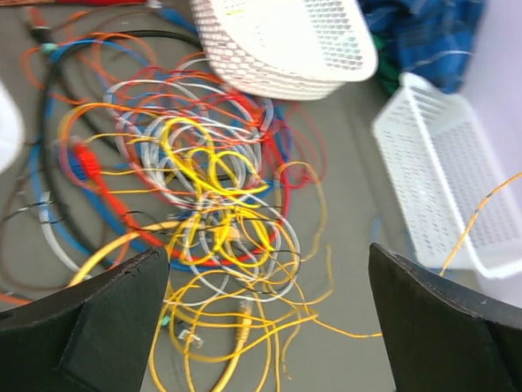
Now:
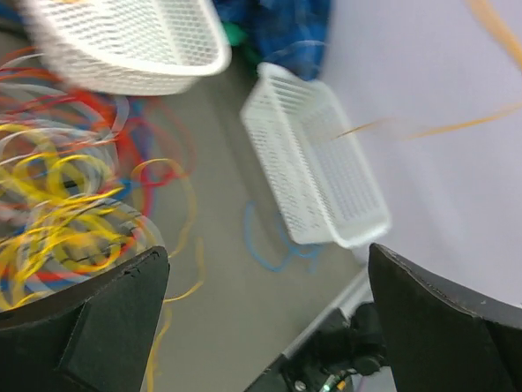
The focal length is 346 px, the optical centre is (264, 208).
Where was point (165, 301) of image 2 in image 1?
[297, 304]
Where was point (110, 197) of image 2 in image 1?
[254, 194]
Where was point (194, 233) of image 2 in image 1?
[325, 240]
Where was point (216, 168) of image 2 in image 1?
[347, 177]
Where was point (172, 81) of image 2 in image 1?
[318, 86]
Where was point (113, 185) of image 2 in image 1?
[256, 183]
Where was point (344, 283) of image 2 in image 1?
hidden
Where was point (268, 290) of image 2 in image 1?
hidden
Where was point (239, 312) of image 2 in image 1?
[364, 330]
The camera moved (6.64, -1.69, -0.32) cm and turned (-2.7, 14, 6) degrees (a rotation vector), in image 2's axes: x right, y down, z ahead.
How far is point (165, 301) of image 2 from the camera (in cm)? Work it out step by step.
Match in image 1: (297, 304)
Lens distortion: small
Without the rotation = (297, 304) rotated by (2.7, -14, -6) degrees = (221, 287)
Disparity in x = 221 − 165 = 56 px
Pixels from centre = 221 − 264 = -43 px
Depth = (focal length × move right − pixels from centre × move ahead) ÷ disparity = (346 × 6.64 − (-43) × (-0.32)) ÷ 56 = (2297.44 − 13.76) ÷ 56 = 2283.68 ÷ 56 = 40.8 cm
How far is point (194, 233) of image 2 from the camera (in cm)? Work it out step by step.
Match in image 1: (325, 240)
Lens distortion: small
Without the rotation = (325, 240) rotated by (2.7, -14, -6) degrees = (242, 221)
Disparity in x = 242 − 194 = 48 px
Pixels from centre = 242 − 264 = -22 px
Depth = (focal length × move right − pixels from centre × move ahead) ÷ disparity = (346 × 6.64 − (-22) × (-0.32)) ÷ 48 = (2297.44 − 7.04) ÷ 48 = 2290.4 ÷ 48 = 47.7 cm
